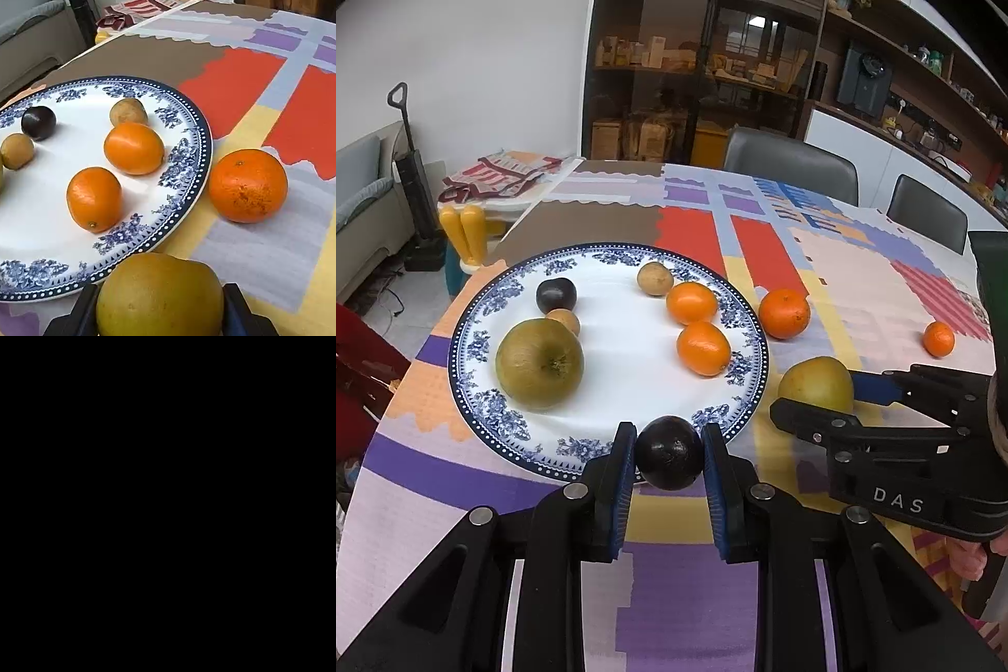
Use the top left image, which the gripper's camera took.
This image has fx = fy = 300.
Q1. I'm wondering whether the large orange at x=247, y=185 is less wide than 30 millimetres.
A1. no

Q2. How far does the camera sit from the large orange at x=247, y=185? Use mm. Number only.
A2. 135

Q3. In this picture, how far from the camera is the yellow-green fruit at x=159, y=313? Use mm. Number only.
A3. 90

